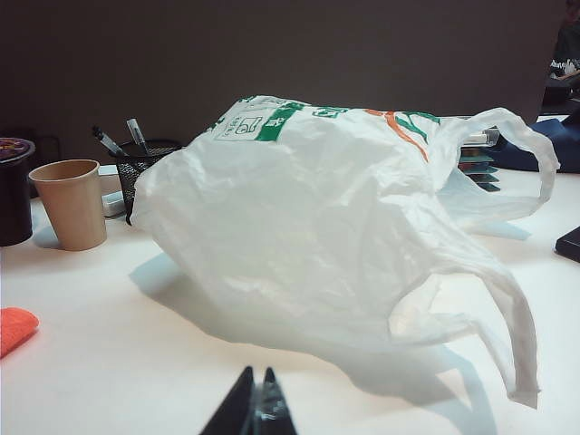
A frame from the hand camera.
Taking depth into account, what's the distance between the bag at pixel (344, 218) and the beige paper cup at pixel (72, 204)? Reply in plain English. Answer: In the real scene, the bag at pixel (344, 218) and the beige paper cup at pixel (72, 204) are separated by 13 inches, point to point.
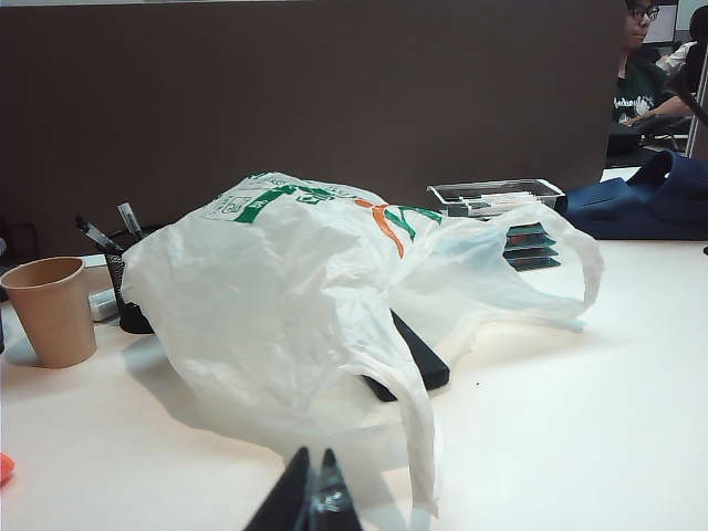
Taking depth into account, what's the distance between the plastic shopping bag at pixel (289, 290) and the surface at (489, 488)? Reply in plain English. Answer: In the real scene, the plastic shopping bag at pixel (289, 290) and the surface at (489, 488) are separated by 8 inches, point to point.
